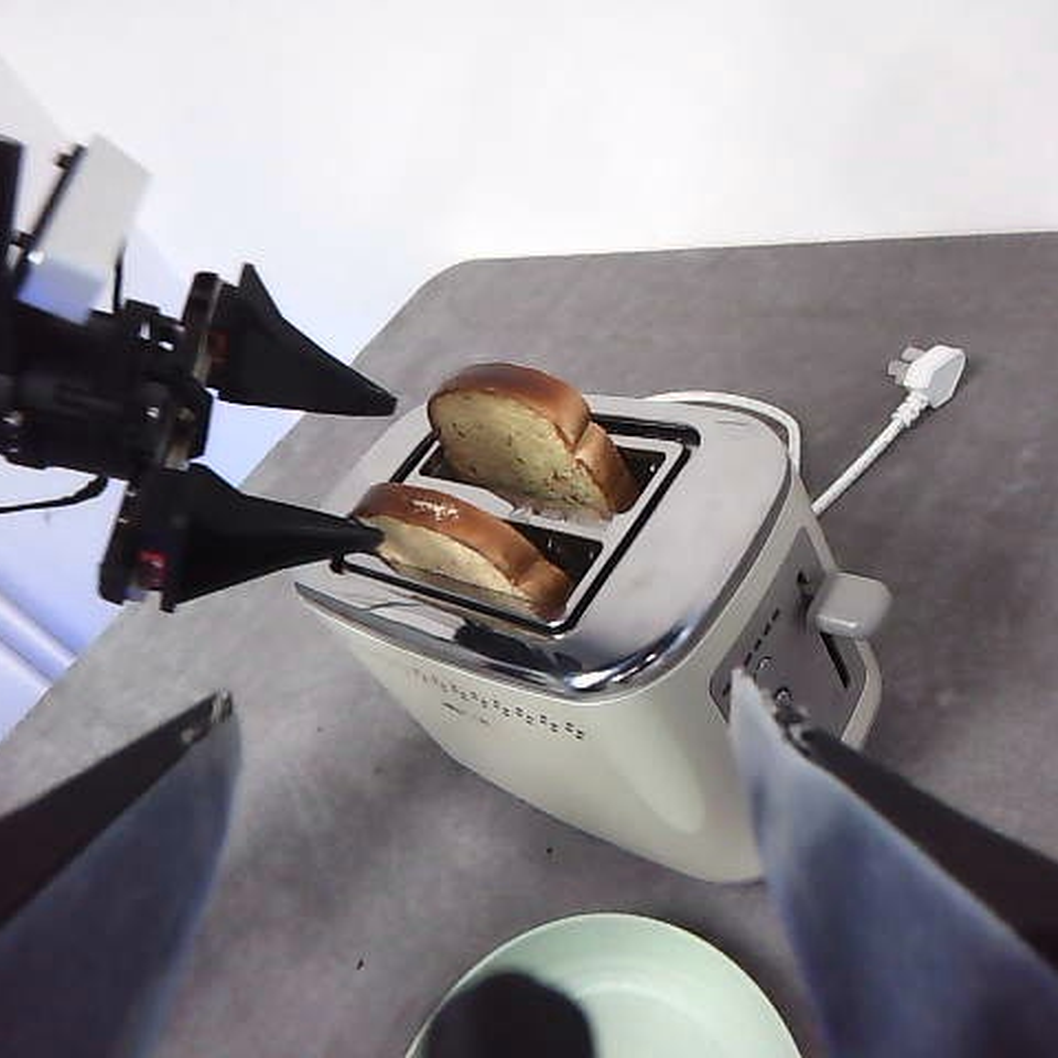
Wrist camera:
| the toaster @ (587, 706) depth estimate | 15 in |
| nearer item, the plug @ (929, 373) vs the plate @ (660, 992) | the plate |
| distance from camera to the bread @ (516, 430) | 18 in |
